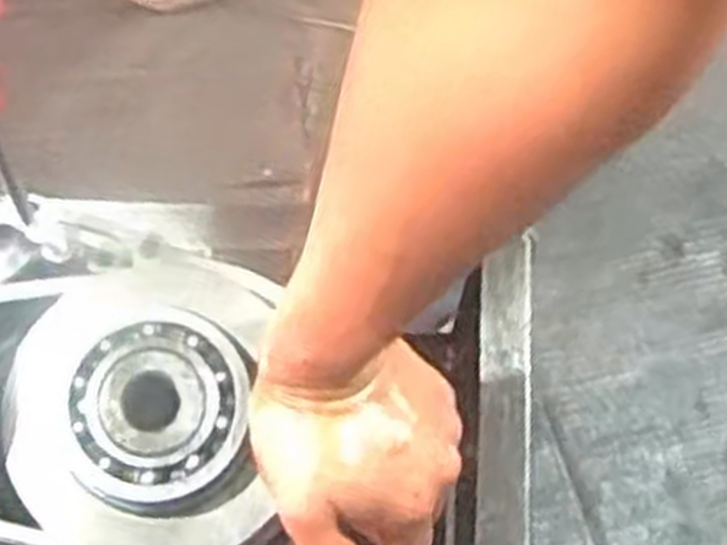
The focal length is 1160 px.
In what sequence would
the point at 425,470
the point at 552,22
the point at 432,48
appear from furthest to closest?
1. the point at 425,470
2. the point at 432,48
3. the point at 552,22

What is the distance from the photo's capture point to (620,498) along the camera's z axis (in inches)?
37.87

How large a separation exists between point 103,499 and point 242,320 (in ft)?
0.341

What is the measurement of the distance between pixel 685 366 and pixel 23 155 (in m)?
0.626

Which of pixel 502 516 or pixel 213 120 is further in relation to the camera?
pixel 213 120

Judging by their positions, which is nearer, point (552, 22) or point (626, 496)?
point (552, 22)

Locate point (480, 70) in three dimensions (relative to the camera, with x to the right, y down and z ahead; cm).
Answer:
(3.1, -5.3, 30.9)

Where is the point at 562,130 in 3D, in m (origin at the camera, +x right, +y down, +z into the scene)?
(0.052, -0.037, 0.306)

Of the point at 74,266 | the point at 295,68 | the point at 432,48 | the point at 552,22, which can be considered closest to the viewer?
the point at 552,22

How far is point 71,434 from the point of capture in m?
0.511

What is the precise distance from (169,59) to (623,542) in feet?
1.983

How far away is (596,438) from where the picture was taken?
98.4 centimetres

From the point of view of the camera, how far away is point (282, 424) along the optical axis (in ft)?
1.608

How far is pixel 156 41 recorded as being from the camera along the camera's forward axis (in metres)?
1.126

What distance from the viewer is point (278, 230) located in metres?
1.002

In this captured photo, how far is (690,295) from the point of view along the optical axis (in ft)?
3.364

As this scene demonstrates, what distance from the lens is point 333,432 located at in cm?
48.9

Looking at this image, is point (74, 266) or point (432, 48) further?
point (74, 266)

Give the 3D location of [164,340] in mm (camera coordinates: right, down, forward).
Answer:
(-89, 30, 507)

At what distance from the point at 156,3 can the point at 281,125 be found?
0.664 feet

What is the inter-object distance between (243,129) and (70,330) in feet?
1.821

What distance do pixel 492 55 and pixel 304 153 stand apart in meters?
0.722

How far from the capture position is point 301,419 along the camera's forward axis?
1.608 ft
